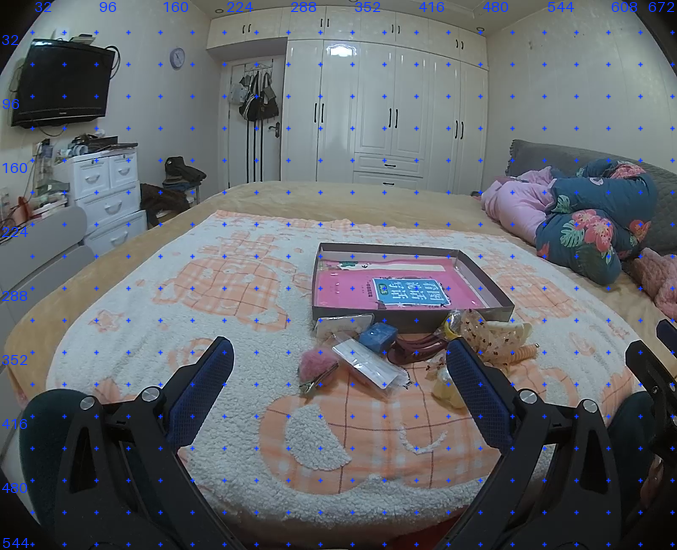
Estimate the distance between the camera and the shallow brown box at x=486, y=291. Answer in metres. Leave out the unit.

0.4

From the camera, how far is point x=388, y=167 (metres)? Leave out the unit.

2.7

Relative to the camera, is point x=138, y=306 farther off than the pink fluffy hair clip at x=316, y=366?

Yep.

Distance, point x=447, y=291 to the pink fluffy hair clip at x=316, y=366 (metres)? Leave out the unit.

0.3

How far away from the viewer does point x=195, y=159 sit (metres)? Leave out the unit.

2.5

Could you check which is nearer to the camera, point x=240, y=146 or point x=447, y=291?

point x=447, y=291

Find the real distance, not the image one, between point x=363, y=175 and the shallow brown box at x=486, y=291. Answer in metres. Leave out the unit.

2.5

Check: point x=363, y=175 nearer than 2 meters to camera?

Nope.

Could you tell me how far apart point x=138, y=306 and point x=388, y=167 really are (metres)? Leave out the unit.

2.8

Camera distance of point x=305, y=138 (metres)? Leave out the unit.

2.5

